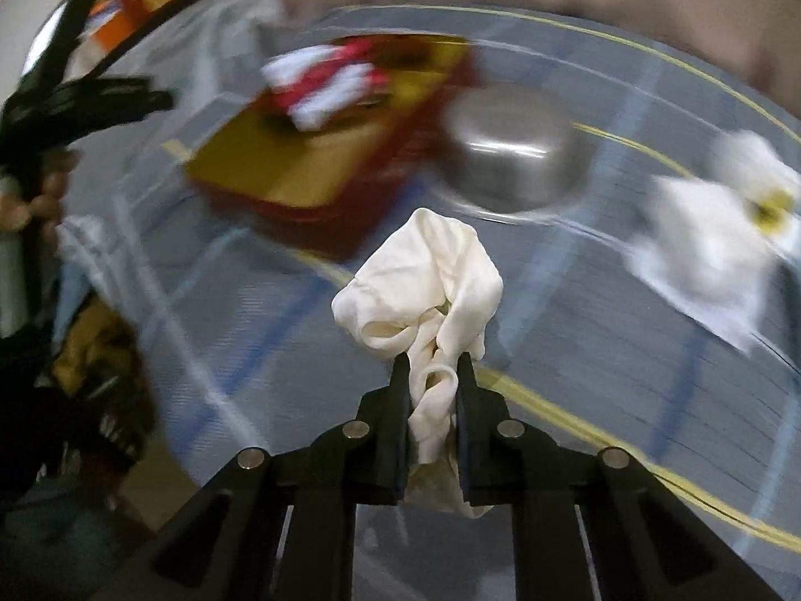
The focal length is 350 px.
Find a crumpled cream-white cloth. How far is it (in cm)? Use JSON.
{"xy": [421, 287], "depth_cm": 11.0}
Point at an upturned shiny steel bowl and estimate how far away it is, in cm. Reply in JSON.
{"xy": [513, 158], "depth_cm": 19.2}
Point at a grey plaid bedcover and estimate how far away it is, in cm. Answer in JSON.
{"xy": [575, 360], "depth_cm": 15.9}
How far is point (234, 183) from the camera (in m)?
0.27
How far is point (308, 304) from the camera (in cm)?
19.5
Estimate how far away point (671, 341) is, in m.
0.15
